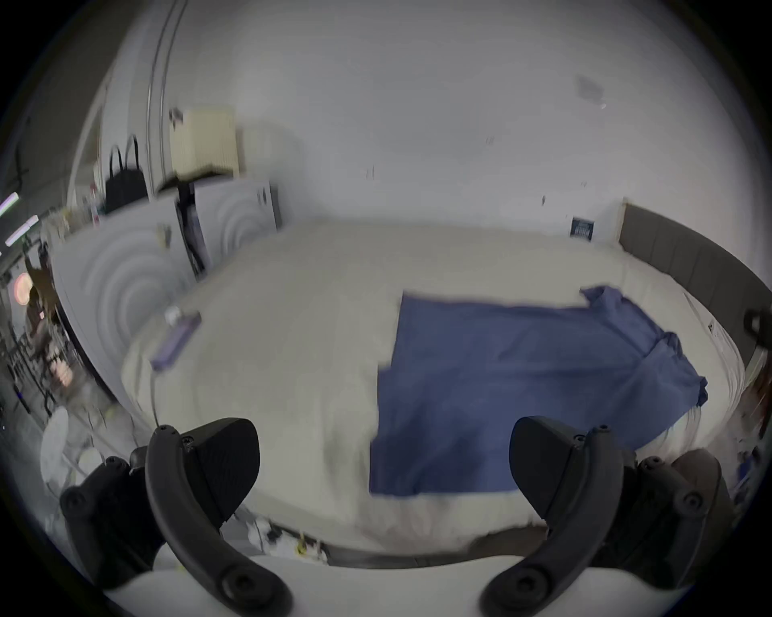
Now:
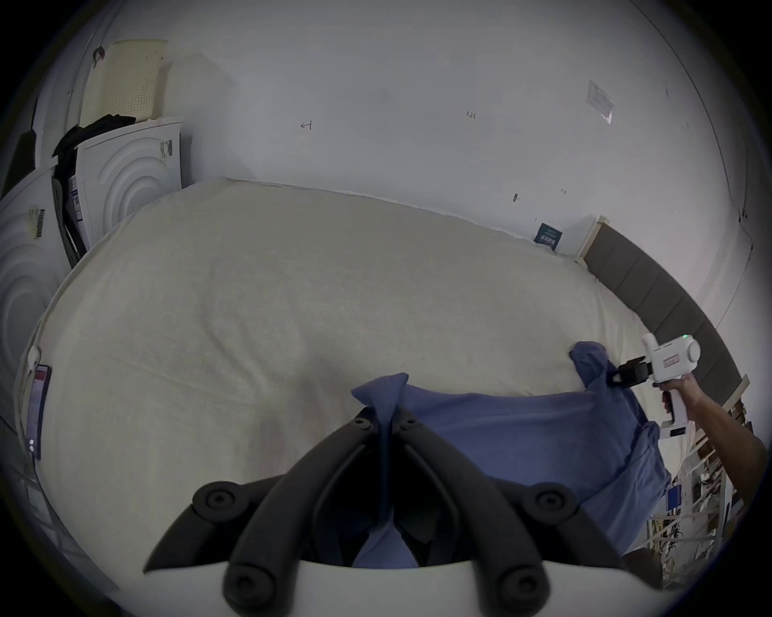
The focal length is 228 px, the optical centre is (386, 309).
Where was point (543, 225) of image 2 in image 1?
[575, 219]
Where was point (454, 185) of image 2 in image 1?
[492, 201]
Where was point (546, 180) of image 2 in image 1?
[565, 178]
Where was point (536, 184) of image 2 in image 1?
[558, 185]
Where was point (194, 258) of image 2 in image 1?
[327, 256]
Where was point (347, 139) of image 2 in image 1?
[403, 180]
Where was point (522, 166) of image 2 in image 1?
[542, 172]
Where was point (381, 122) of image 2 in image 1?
[425, 162]
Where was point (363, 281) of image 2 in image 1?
[434, 259]
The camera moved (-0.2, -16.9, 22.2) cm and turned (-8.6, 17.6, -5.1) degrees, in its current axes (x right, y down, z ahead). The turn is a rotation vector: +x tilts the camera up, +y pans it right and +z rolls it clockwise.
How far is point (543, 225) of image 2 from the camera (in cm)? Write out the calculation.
Same point in image 1: (575, 219)
Lens distortion: too large to triangulate
Estimated depth ≈ 98.1 cm
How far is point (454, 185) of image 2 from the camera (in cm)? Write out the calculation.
Same point in image 1: (492, 201)
Lens distortion: too large to triangulate
Estimated depth ≈ 88.6 cm
